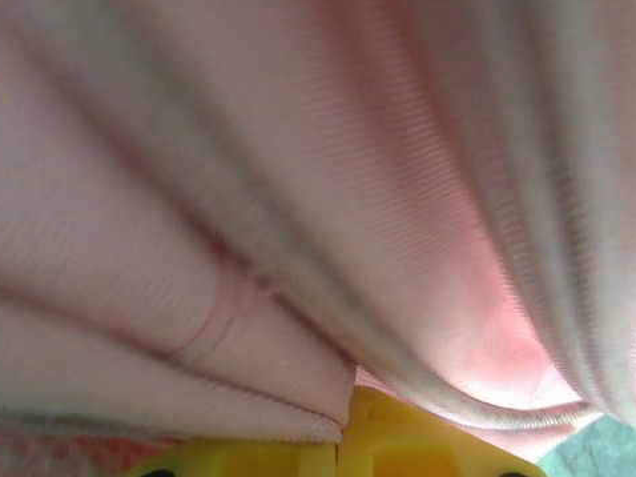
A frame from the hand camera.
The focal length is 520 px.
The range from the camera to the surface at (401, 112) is 0.060 m.
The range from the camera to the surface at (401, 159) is 0.063 m.
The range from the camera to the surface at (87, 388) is 0.062 m.
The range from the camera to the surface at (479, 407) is 0.093 m.
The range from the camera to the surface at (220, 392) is 0.067 m.
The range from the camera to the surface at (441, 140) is 0.064 m.
